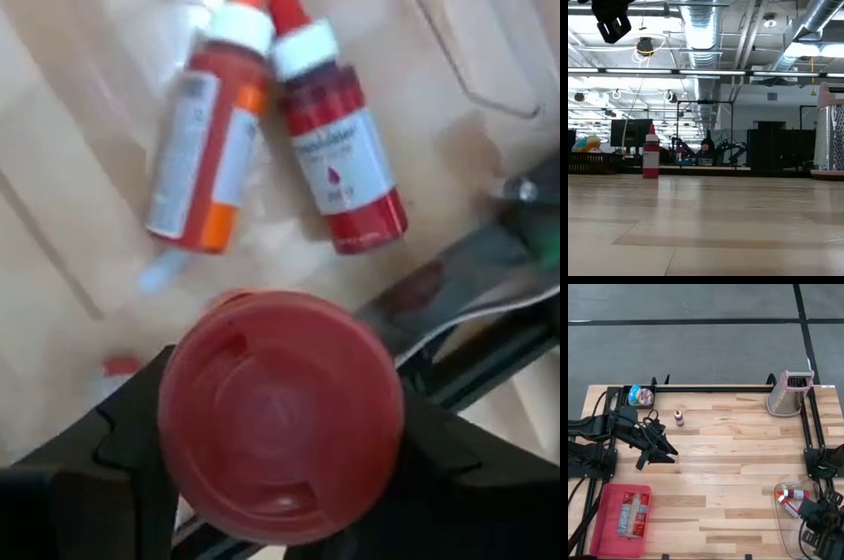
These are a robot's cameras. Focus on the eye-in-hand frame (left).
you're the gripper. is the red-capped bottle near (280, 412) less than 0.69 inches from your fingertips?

nope

